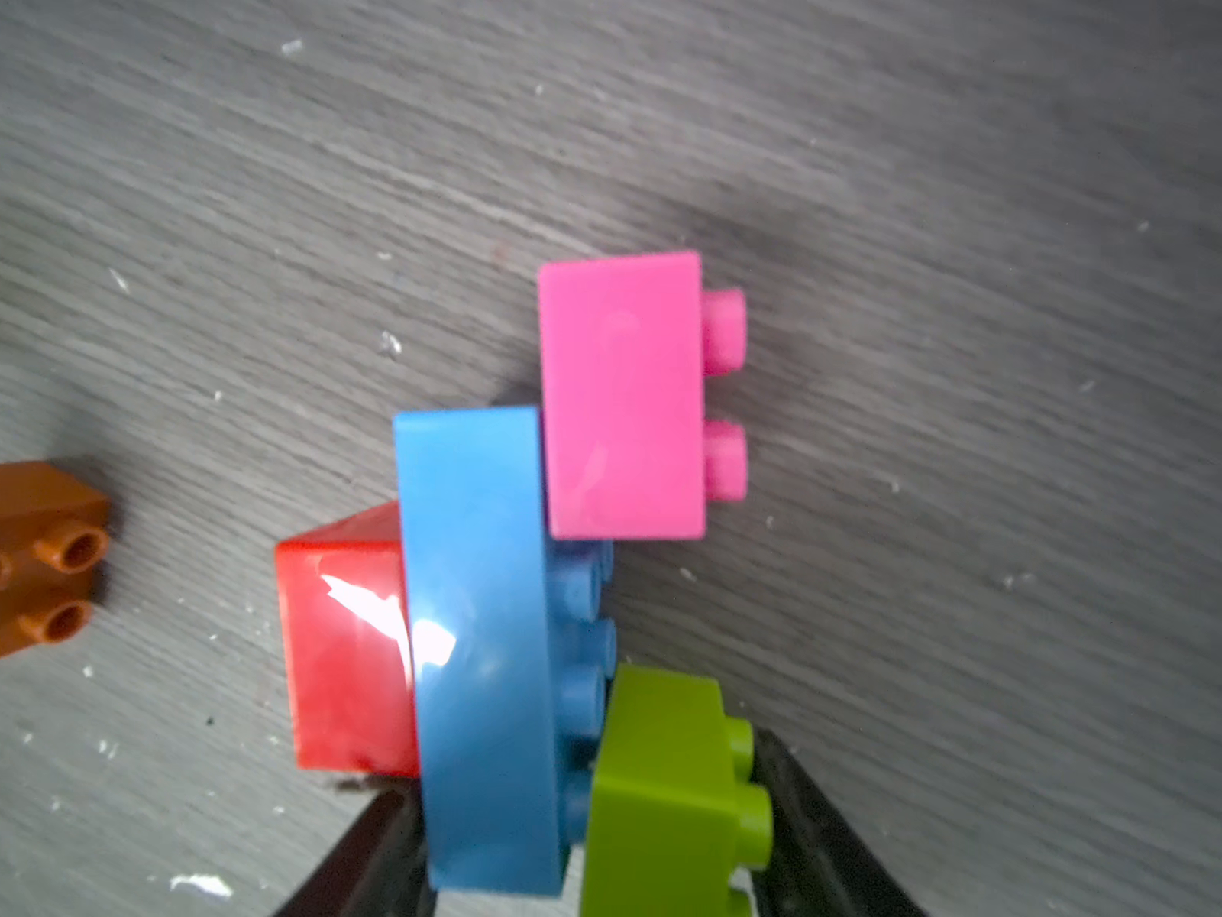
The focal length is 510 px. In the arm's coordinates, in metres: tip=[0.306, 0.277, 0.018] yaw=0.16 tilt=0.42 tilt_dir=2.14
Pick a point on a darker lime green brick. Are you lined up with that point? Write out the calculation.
Darker lime green brick: pixel (665, 794)
Where the gripper would land: (620, 754)
Offset right in the picture ≈ 0.011 m
Offset up in the picture ≈ 0.016 m (measured parallel to the ground, though from here the point appears below the landing spot)
Picture right, in the arm's axes = (cos(yaw), sin(yaw)) = (cos(0.16), sin(0.16)) = (0.987, 0.159)
Picture up, in the arm's axes = (-sin(yaw), cos(yaw)) = (-0.159, 0.987)
Move = offset right × picture right + offset up × picture up = 0.011 × (0.987, 0.159) + 0.016 × (-0.159, 0.987) = (0.008, 0.018) m
Goal = tip + move = (0.306, 0.277) + (0.008, 0.018) = (0.314, 0.295) m
Distance to move = √(0.008² + 0.018²) = 0.01970 m
Lined up (within 0.02 m)? 0.01970 < 0.02, so yes
